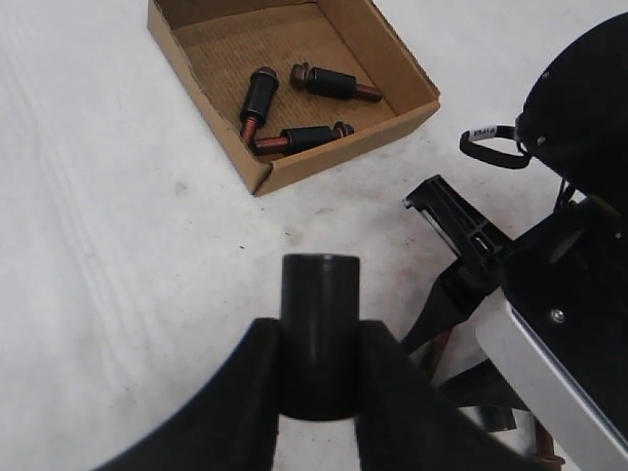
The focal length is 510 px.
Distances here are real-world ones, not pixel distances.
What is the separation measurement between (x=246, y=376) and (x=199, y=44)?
32.2 cm

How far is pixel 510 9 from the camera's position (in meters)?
0.523

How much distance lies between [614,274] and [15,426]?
255 millimetres

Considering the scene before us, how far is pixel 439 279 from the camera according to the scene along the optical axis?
258 millimetres

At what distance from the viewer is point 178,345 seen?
27.0 centimetres

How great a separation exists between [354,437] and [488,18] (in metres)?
0.421

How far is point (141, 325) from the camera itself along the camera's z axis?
268 millimetres

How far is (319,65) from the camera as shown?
1.289 ft

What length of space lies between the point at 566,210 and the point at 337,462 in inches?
6.71

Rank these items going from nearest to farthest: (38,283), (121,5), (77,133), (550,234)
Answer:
(550,234) < (38,283) < (77,133) < (121,5)

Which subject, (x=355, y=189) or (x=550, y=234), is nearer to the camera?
(x=550, y=234)

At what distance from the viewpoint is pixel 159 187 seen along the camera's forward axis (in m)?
0.304

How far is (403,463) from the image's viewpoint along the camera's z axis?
69mm

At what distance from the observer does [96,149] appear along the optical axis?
0.301 m

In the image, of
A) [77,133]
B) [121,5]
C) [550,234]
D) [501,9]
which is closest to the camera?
[550,234]

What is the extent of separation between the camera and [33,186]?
0.280m

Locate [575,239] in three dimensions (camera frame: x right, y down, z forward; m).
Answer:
(0.104, 0.001, 0.205)

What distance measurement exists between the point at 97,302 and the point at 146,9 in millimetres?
218

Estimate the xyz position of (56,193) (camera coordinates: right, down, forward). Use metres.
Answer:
(-0.143, -0.024, 0.282)

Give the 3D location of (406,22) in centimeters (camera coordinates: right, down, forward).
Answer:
(8.5, -19.5, 45.6)

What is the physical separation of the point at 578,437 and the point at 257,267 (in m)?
0.189

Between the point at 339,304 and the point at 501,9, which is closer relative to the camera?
the point at 339,304

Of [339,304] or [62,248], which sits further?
[62,248]
